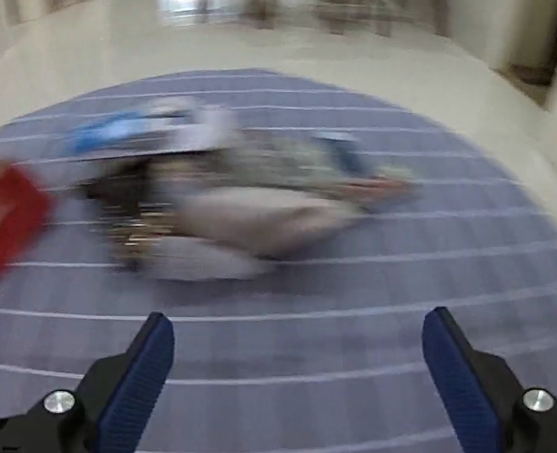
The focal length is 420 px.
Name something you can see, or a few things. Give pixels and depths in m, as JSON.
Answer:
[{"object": "checked tablecloth", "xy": [226, 434], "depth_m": 0.153}]

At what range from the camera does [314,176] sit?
0.835 feet

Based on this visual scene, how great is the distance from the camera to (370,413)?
162 millimetres

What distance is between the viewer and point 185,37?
2504 mm

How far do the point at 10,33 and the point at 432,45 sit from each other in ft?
10.354

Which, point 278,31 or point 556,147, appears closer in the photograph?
point 556,147

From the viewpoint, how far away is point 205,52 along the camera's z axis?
229.7 centimetres

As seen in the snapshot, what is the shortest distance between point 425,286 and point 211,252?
114mm

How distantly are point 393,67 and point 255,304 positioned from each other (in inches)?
92.67

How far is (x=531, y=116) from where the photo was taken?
1.930m

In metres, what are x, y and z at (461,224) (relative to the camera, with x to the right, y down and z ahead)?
(0.118, -0.001, 0.250)

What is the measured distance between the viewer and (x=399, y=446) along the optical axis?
150 millimetres

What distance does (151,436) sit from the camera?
149mm

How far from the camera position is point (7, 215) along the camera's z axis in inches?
8.62

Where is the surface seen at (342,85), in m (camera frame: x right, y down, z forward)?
(0.320, -0.714, 2.010)

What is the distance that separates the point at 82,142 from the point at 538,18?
3.059 metres

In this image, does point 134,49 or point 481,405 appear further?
point 134,49

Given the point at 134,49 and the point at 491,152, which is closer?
the point at 491,152
